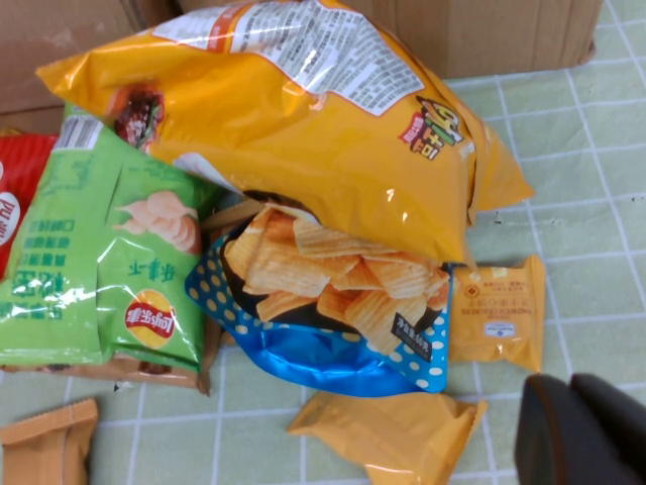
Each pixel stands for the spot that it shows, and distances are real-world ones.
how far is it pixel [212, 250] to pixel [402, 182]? 0.124m
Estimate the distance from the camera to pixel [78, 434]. 0.330m
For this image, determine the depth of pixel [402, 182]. 0.239m
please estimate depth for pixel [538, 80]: 0.438m
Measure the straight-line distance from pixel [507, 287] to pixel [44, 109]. 0.344m
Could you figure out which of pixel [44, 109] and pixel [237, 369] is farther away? Pixel [44, 109]
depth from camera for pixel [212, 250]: 0.322m
